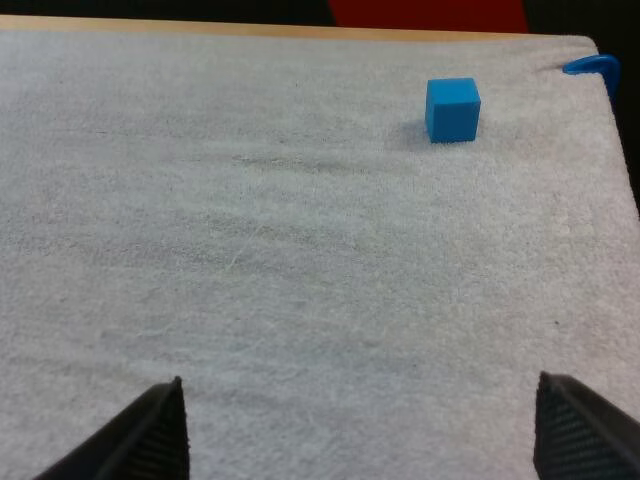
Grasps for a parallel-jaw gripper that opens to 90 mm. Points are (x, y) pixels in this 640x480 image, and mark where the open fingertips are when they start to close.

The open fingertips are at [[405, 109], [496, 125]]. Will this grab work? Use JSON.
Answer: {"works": true}

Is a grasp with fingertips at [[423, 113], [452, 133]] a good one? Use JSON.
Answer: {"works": false, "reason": "too_narrow"}

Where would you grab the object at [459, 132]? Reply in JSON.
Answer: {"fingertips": [[414, 121], [484, 118]]}

